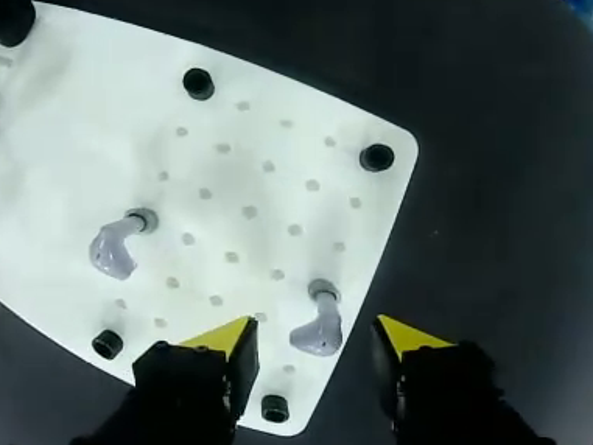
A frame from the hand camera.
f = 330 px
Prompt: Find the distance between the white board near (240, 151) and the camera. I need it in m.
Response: Its depth is about 0.131 meters.

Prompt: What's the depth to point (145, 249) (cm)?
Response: Maybe 12.8 centimeters.

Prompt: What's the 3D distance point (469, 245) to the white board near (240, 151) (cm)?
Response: Roughly 11.9 centimeters in a straight line.

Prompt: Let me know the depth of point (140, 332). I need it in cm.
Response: Close to 13.0 centimeters.

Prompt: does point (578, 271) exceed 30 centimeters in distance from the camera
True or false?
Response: false

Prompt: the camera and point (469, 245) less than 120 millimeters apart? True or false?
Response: false

